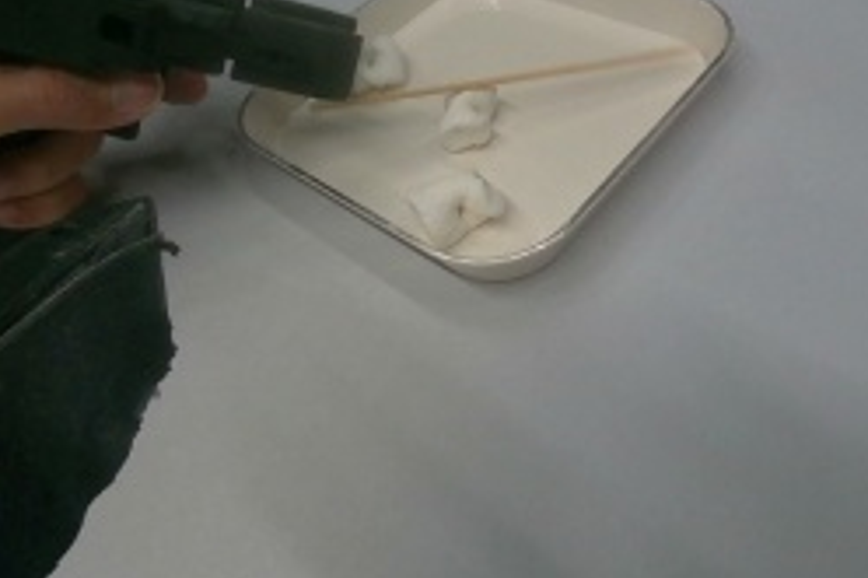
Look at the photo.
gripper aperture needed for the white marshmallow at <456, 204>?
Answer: Approximately 26 millimeters.
